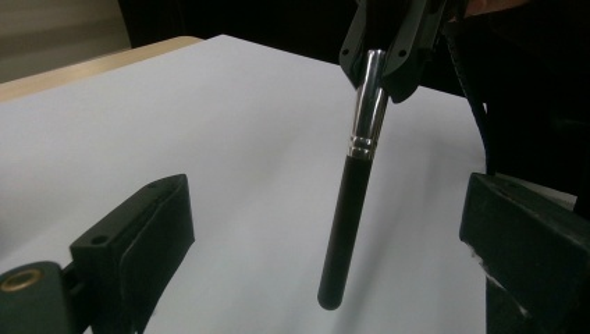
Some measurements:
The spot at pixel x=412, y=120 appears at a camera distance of forty centimetres.
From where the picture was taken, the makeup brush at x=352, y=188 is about thirteen centimetres away.
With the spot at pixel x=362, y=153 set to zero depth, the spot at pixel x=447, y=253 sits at eleven centimetres.
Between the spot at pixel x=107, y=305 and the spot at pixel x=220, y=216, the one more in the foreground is the spot at pixel x=107, y=305.
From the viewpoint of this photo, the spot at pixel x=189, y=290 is nineteen centimetres away.
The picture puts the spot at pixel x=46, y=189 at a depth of twenty-four centimetres.
